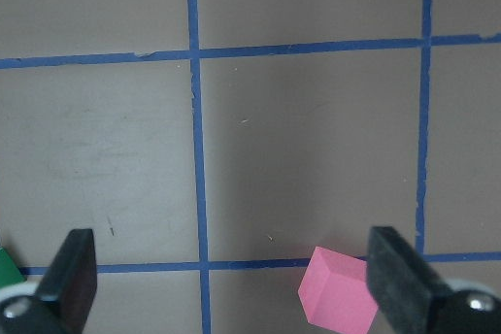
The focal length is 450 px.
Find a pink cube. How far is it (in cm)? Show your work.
Position in the image: (338, 302)
Edges: (328, 328), (351, 257)
Span in the image = √((351 - 328)² + (328 - 257)²) = 75 px
Real span ≈ 7.9 cm
Depth = focal length × real span / span in the image = 450 × 7.9 / 75 = 47.4 cm
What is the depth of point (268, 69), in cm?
47.6
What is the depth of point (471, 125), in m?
0.477
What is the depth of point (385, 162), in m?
0.487
